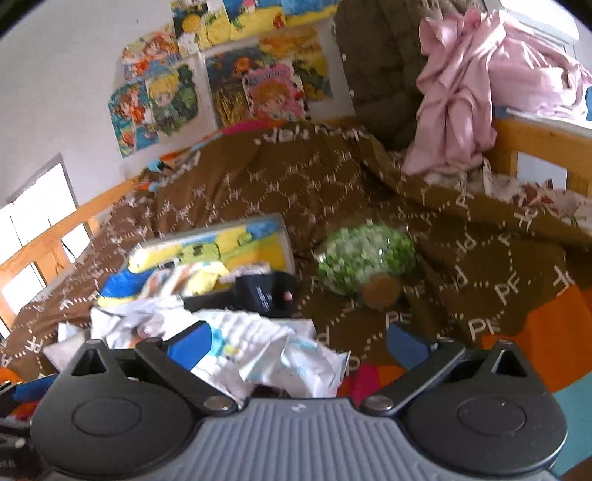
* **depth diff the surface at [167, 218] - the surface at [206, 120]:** -16.4 inches.
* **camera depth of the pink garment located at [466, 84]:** 14.4 inches.
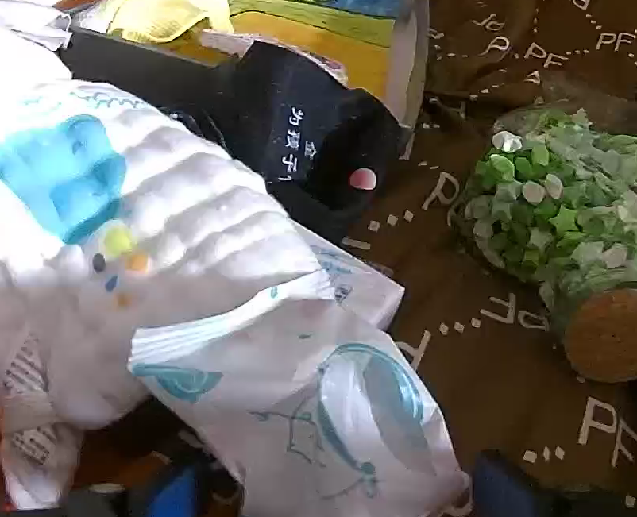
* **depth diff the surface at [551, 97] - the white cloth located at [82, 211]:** 4.8 inches.
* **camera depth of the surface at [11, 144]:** 6.5 inches.
